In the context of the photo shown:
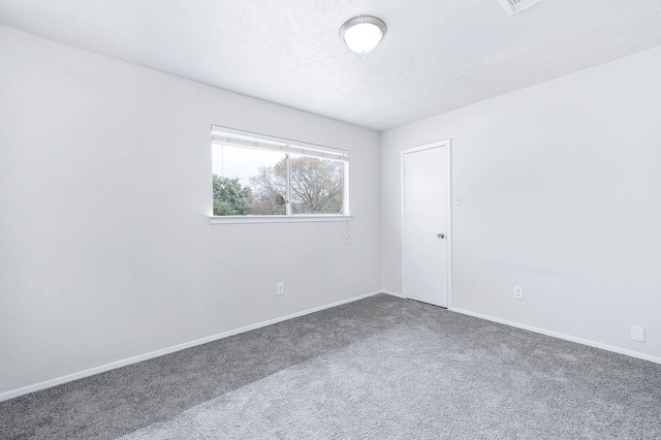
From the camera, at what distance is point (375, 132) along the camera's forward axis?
4.47m

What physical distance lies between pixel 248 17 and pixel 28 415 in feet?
9.22

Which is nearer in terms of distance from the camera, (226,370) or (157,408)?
(157,408)

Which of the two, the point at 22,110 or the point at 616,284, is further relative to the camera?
the point at 616,284

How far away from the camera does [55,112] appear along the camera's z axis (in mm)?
2184

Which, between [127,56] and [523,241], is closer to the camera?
[127,56]

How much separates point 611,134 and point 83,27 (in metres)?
4.10

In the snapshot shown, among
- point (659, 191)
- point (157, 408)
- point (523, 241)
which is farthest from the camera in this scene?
point (523, 241)

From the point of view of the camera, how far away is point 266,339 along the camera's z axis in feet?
9.61

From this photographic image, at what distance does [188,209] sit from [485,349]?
9.62 ft

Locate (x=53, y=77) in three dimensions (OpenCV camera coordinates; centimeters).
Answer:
(-200, -102, 218)

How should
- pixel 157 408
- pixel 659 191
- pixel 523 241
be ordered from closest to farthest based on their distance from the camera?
pixel 157 408 < pixel 659 191 < pixel 523 241

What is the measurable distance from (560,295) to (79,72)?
177 inches

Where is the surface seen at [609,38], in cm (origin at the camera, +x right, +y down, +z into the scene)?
(204, -133, 221)

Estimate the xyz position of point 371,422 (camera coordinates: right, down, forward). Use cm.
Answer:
(23, 116, 172)

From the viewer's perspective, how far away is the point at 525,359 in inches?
95.8

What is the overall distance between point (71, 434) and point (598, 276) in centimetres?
395

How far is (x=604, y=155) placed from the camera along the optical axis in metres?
2.59

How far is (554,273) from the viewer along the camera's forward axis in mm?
2904

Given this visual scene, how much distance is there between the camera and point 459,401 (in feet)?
6.26

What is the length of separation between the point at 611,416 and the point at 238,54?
11.2 feet

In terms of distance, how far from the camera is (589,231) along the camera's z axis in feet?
8.80

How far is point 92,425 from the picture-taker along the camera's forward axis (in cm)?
175
